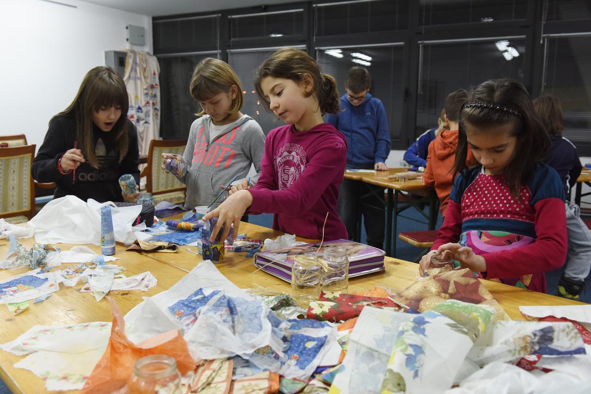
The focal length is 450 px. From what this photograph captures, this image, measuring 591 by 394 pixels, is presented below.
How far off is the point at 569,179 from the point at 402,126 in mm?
3113

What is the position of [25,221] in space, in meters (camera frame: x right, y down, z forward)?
(-1.90, 0.17, 3.15)

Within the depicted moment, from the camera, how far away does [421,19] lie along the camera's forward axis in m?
5.63

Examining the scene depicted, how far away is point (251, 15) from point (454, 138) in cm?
467

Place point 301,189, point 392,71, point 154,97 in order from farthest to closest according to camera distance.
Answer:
point 154,97
point 392,71
point 301,189

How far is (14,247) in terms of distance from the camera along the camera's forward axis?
1.49 meters

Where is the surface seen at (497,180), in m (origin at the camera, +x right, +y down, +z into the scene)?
(0.65, -0.05, 1.44)

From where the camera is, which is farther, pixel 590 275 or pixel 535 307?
pixel 590 275

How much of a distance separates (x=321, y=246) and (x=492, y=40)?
16.1ft

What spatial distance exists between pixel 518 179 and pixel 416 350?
874mm

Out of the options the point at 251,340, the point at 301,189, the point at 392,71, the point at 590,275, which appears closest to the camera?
the point at 251,340

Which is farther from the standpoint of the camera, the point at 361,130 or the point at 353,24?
the point at 353,24

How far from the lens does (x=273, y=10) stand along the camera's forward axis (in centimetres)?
655

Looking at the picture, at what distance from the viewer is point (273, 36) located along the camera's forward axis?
261 inches

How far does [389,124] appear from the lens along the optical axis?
6016 mm

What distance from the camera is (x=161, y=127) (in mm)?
7836

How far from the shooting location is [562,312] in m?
1.01

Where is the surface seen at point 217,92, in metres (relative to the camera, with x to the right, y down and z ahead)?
(-0.37, -0.50, 2.14)

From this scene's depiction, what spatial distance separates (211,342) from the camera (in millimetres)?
854

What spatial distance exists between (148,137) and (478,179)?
21.7ft

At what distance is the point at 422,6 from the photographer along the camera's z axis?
5.61m

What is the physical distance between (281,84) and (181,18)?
653cm

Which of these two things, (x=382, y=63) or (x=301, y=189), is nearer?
(x=301, y=189)
